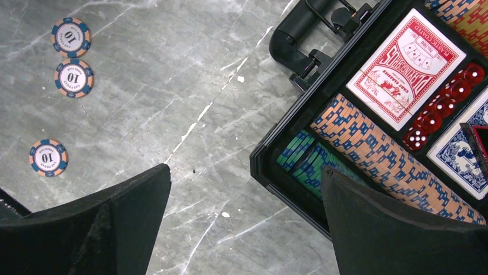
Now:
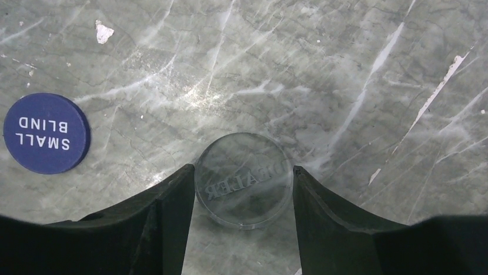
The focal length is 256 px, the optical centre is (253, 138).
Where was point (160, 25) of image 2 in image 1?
out of view
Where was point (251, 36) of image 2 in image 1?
out of view
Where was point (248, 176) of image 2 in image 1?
out of view
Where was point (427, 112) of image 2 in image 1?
out of view
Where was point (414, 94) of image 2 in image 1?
out of view
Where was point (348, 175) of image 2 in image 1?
out of view
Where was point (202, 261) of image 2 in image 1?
out of view
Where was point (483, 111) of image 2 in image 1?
out of view
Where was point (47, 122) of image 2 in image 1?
out of view
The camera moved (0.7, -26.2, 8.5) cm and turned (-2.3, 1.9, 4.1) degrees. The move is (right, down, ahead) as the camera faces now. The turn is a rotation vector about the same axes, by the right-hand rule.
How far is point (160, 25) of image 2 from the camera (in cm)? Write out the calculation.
In image 1: out of view, so can't triangulate
Depth by eye ≈ 14.5 cm
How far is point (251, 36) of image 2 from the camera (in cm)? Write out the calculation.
In image 1: out of view, so can't triangulate
Depth by eye ≈ 14.6 cm
